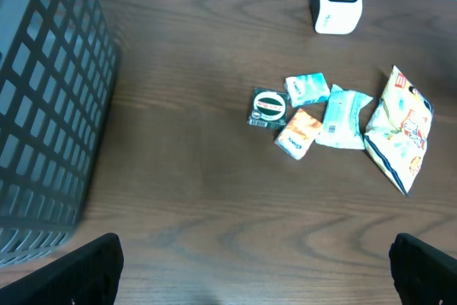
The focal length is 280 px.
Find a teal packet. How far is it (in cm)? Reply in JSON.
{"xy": [306, 86], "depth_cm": 49.6}
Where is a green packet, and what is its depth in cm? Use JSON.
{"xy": [267, 115], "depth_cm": 47.4}
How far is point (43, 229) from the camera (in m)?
0.287
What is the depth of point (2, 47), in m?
0.202
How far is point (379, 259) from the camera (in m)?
0.440
